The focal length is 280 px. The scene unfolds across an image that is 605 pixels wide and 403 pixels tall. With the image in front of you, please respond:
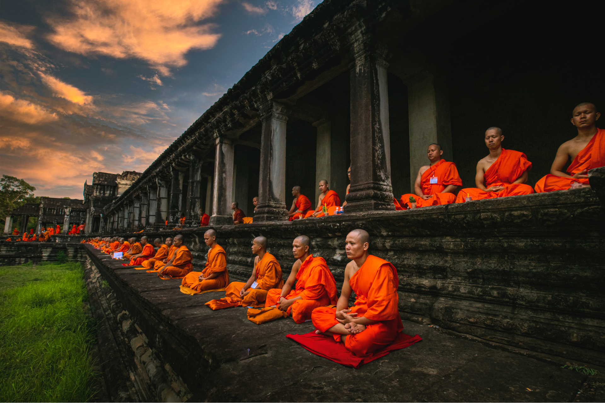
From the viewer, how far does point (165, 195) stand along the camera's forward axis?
549 inches

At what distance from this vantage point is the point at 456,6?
5.05m

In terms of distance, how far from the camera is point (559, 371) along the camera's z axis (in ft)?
5.60

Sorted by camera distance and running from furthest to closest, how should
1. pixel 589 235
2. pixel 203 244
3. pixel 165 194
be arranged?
pixel 165 194 > pixel 203 244 > pixel 589 235

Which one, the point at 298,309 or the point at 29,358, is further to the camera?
the point at 29,358

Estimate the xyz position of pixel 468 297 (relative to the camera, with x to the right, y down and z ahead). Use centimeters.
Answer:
(143, 82, 243)

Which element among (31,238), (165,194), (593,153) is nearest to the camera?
(593,153)

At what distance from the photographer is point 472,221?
2.42 metres

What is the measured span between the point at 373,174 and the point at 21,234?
4872cm

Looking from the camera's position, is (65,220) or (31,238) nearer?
(31,238)

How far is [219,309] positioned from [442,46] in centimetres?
653

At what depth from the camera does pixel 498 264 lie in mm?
2338

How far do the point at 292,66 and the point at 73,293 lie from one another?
8.08m

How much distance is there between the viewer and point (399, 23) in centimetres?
411

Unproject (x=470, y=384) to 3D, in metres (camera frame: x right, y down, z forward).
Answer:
(0.91, 0.99, 1.53)

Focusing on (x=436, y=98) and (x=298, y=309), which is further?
(x=436, y=98)

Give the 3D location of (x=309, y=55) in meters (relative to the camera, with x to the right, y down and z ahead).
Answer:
(0.14, -2.69, 5.20)

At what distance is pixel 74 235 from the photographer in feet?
104

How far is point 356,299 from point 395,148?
19.9 feet

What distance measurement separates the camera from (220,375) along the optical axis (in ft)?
5.28

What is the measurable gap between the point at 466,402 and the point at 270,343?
1.33m

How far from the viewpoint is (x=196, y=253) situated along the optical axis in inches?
317

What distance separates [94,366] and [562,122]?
8176mm
